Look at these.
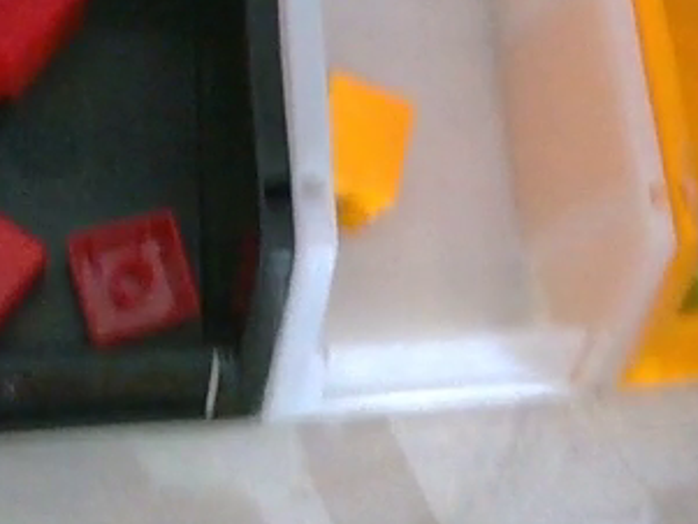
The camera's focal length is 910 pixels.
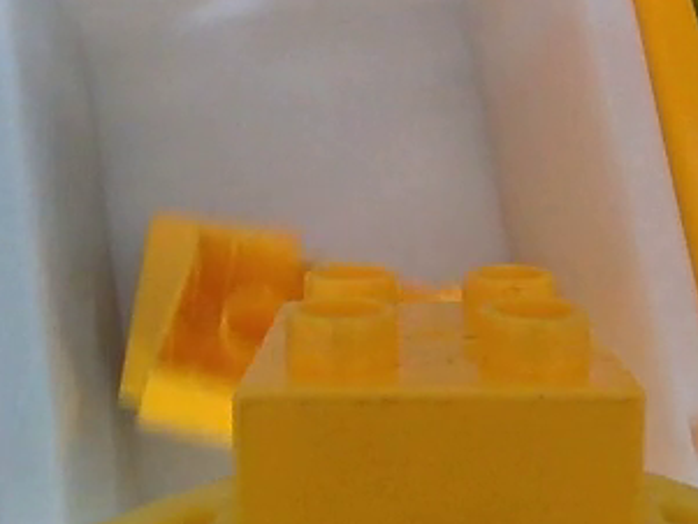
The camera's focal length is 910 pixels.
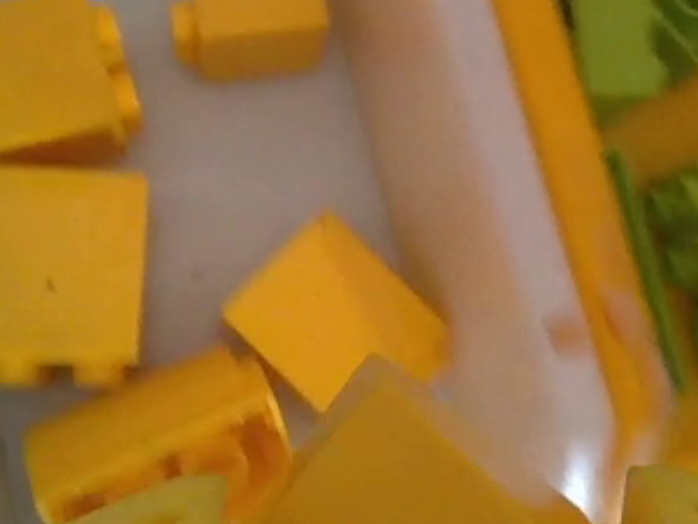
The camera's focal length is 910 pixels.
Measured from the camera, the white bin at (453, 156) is 17.3 cm away.
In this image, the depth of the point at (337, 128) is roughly 23.3 cm.
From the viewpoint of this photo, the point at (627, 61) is 21.0 cm away.
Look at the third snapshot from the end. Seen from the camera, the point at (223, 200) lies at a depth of 27.7 cm.
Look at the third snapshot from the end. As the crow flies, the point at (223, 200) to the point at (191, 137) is 4.7 cm.
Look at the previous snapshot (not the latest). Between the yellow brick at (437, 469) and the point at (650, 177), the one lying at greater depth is the point at (650, 177).
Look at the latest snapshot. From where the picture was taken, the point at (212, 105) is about 22.8 cm away.
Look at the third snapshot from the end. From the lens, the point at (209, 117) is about 29.7 cm away.
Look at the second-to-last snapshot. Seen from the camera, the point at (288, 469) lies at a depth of 7.1 cm.
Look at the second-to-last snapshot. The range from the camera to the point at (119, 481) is 19.8 cm.
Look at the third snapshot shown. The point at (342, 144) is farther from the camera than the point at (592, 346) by 7.8 cm.
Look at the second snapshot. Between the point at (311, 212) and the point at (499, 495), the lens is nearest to the point at (499, 495).
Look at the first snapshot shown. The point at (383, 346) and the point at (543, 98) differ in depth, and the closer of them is the point at (383, 346).
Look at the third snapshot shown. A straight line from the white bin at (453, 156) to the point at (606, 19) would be 6.8 cm long.
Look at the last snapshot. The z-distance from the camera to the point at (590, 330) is 15.5 cm.
